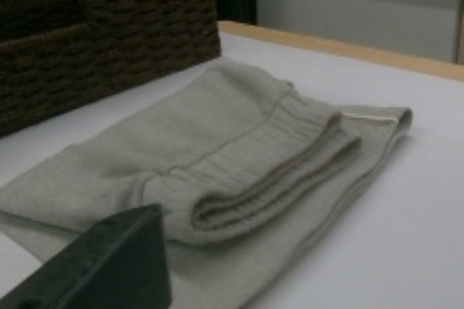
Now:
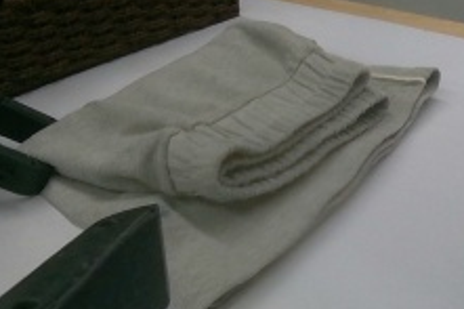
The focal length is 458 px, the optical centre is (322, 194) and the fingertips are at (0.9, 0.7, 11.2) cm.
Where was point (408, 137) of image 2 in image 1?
[381, 175]
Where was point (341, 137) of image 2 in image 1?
[315, 177]
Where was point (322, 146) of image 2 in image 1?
[296, 186]
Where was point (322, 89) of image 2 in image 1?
[296, 131]
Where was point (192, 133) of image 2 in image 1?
[167, 177]
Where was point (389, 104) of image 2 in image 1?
[362, 143]
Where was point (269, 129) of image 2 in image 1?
[243, 171]
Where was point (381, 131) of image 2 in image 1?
[354, 170]
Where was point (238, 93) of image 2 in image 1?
[214, 136]
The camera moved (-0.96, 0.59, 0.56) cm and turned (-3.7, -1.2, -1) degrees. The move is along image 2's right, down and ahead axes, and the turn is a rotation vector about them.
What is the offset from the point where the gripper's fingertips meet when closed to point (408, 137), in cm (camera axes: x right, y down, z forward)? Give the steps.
Match in image 1: (381, 175)
Lens distortion: small
Corrected for the turn = (381, 175) rotated by (3.7, 1.2, 1) degrees = (392, 146)
Disparity in x = 392 - 408 = -16 px
Pixels from centre = 392 - 322 = 70 px
Depth = (focal length * move right - pixels from centre * move ahead) / disparity = (458 * (-0.96) - 70 * 0.56) / (-16) = (-439.68 - 39.2) / (-16) = -478.88 / (-16) = 29.9 cm
Right of the camera = (x - centre x) * depth / focal length = (408 - 322) * 29.9 / 458 = 5.6 cm
Down from the camera = (y - centre y) * depth / focal length = (137 - 194) * 29.9 / 458 = -3.7 cm
From the fingertips = (right, down, depth) - fingertips = (5.6, -3.7, 29.9) - (0.9, 0.7, 11.2) = (4.7, -4.4, 18.7) cm
Is that point where the fingertips would close? no
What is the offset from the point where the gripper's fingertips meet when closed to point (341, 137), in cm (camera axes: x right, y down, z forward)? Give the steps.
Match in image 1: (315, 177)
Lens distortion: small
Corrected for the turn = (315, 177) rotated by (3.7, 1.2, 1) degrees = (325, 147)
Disparity in x = 325 - 341 = -16 px
Pixels from centre = 325 - 322 = 3 px
Depth = (focal length * move right - pixels from centre * move ahead) / disparity = (458 * (-0.96) - 3 * 0.56) / (-16) = (-439.68 - 1.68) / (-16) = -441.36 / (-16) = 27.6 cm
Right of the camera = (x - centre x) * depth / focal length = (341 - 322) * 27.6 / 458 = 1.1 cm
Down from the camera = (y - centre y) * depth / focal length = (137 - 194) * 27.6 / 458 = -3.4 cm
From the fingertips = (right, down, depth) - fingertips = (1.1, -3.4, 27.6) - (0.9, 0.7, 11.2) = (0.2, -4.1, 16.4) cm
Is that point where the fingertips would close? no
